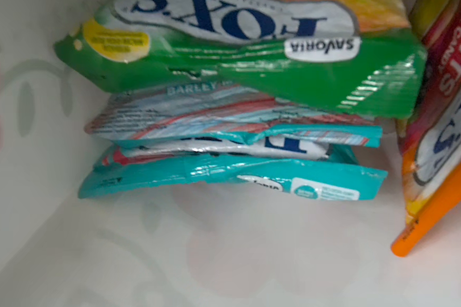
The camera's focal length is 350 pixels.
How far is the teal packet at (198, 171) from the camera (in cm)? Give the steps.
Physical size ≈ 14.2 cm
Opposite edges: (92, 170), (387, 173)
Size in the image = sqrt((387 - 92)^2 + (173 - 170)^2) = 295 px
Distance from the camera = focal length * physical size / size in the image = 350 * 14.2 / 295 = 16.8 cm
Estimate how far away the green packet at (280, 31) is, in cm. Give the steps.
Physical size ≈ 13.0 cm
Opposite edges: (93, 17), (418, 42)
Size in the image = sqrt((418 - 93)^2 + (42 - 17)^2) = 326 px
Distance from the camera = focal length * physical size / size in the image = 350 * 13.0 / 326 = 14.0 cm
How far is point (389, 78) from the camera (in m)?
0.139
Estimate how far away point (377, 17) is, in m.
0.144
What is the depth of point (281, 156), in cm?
16.7
